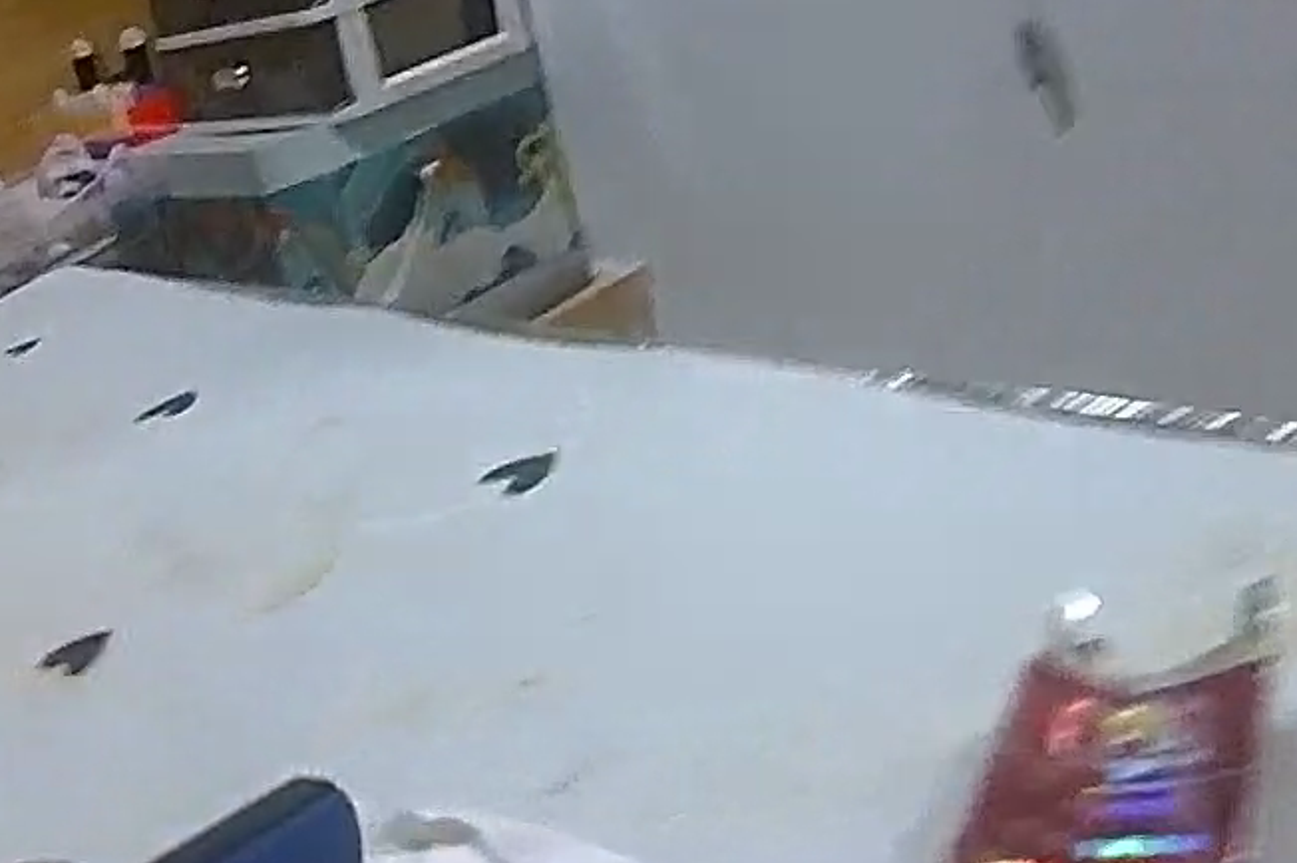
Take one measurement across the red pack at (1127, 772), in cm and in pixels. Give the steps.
Real size ≈ 5.5 cm
Opposite edges: (985, 754), (1258, 790)
Size in the image = √((1258 - 985)² + (790 - 754)²) = 275 px
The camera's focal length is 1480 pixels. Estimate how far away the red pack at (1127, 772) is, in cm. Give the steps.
Distance from the camera = focal length × real size / size in the image = 1480 × 5.5 / 275 = 29.6 cm
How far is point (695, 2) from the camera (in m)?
1.23
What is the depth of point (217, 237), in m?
1.28
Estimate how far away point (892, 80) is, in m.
1.14
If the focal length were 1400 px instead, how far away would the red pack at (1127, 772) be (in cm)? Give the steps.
Distance from the camera = focal length × real size / size in the image = 1400 × 5.5 / 275 = 28.0 cm
